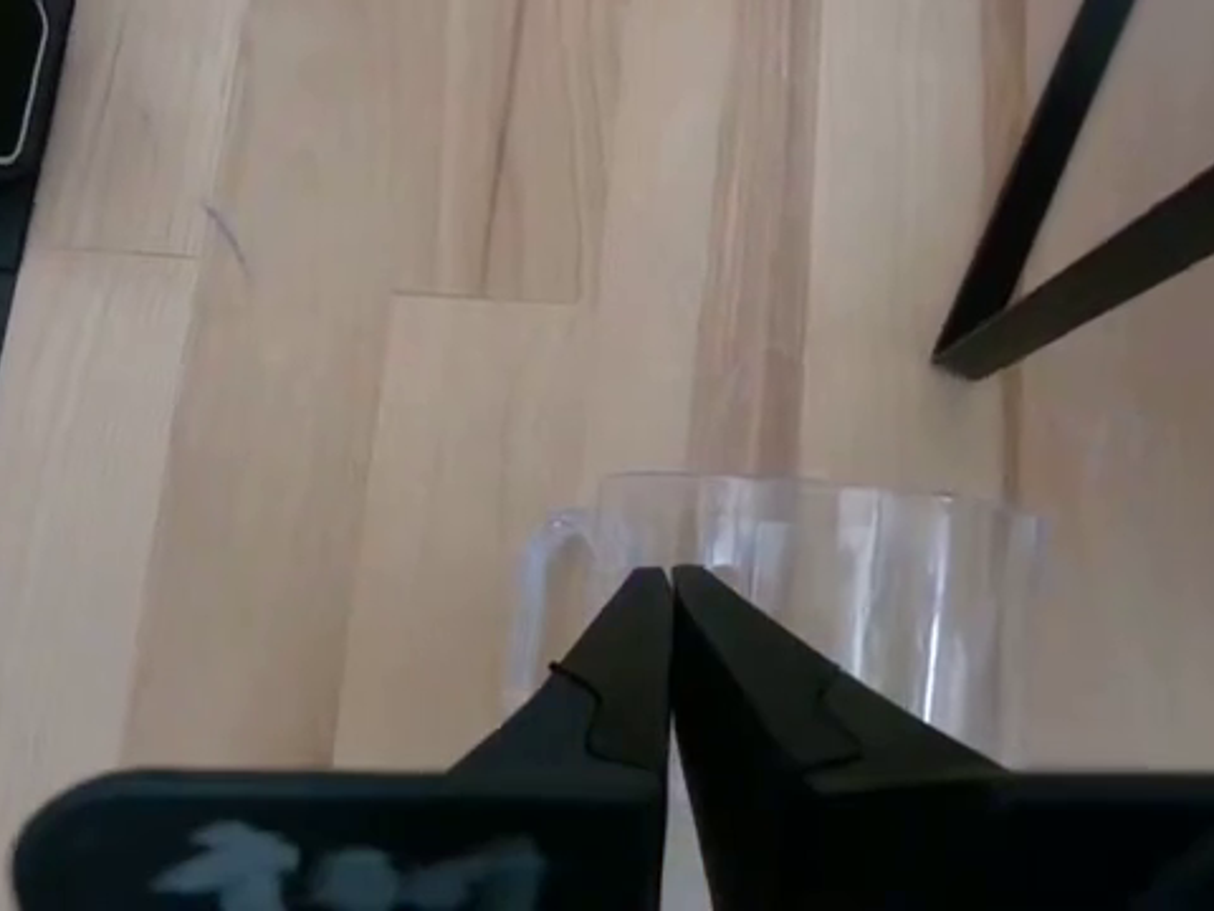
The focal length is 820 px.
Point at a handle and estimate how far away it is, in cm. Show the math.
Position in the image: (567, 522)
Endpoints: (506, 682), (572, 510)
Size in the image = sqrt((572 - 506)^2 + (682 - 510)^2) = 184 px
True size: about 3.9 cm
Distance = focal length * true size / size in the image = 820 * 3.9 / 184 = 17.4 cm
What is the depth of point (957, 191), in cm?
18.4
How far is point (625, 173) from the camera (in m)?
0.188
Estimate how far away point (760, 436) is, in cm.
17.8
